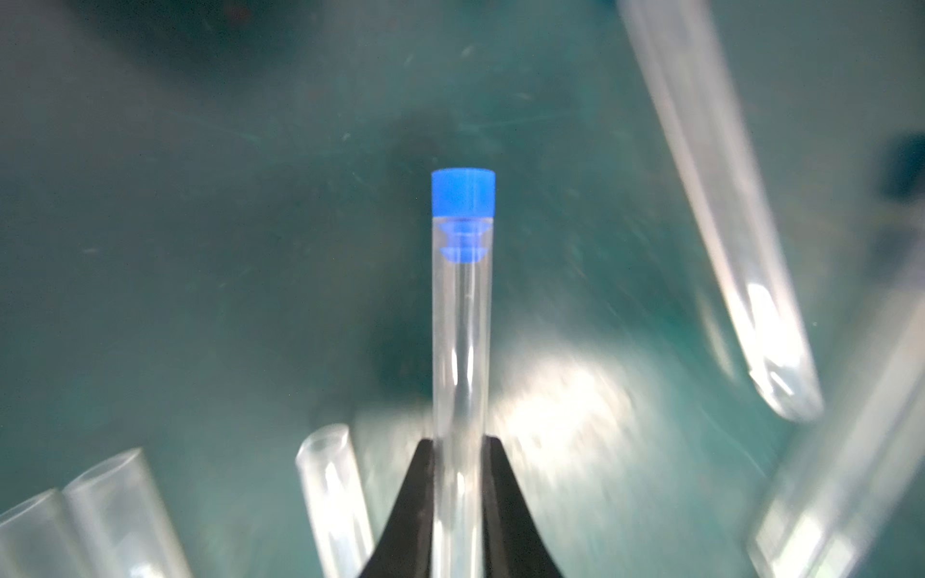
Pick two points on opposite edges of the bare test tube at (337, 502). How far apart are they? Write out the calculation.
Physical size ≈ 2.0 cm
Edges: (307, 509), (363, 496)
Apparent size = √((363 − 307)² + (509 − 496)²) = 57 px
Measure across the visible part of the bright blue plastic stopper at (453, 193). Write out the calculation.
Physical size ≈ 1.6 cm
Edges: (431, 193), (494, 193)
Apparent size = 494 − 431 = 63 px
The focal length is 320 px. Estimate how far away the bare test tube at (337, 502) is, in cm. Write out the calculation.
Distance from the camera = focal length × physical size ÷ apparent size = 320 × 2.0 ÷ 57 = 11.2 cm
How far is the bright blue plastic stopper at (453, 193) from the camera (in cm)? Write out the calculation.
Distance from the camera = focal length × physical size ÷ apparent size = 320 × 1.6 ÷ 63 = 8.1 cm
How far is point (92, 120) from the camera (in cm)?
9.4
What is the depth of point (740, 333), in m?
0.111
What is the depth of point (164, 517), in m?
0.110
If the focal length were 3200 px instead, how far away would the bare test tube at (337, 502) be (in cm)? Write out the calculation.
Distance from the camera = focal length × physical size ÷ apparent size = 3200 × 2.0 ÷ 57 = 112.3 cm
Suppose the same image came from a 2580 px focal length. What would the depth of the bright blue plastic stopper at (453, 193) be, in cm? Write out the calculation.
Distance from the camera = focal length × physical size ÷ apparent size = 2580 × 1.6 ÷ 63 = 65.5 cm
